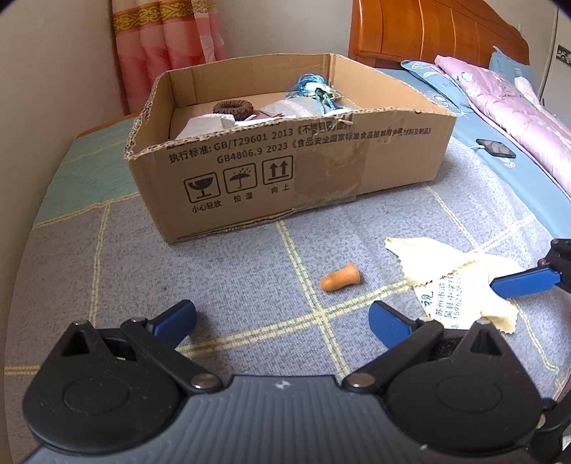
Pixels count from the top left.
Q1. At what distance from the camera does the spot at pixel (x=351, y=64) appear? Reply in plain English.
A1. In this image, the depth of the spot at pixel (x=351, y=64) is roughly 29.1cm.

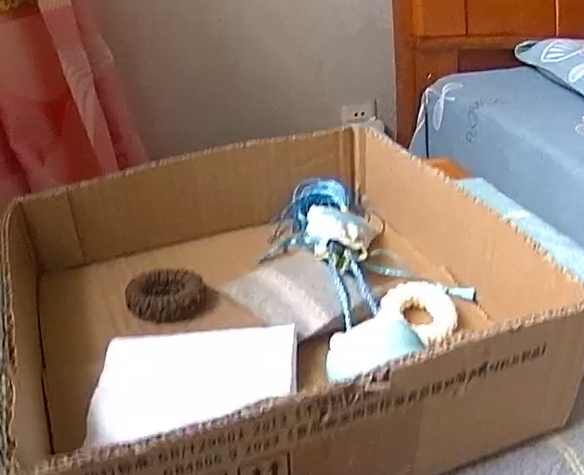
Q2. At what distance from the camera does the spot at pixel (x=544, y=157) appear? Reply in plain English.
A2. In this image, the depth of the spot at pixel (x=544, y=157) is roughly 92.2cm.

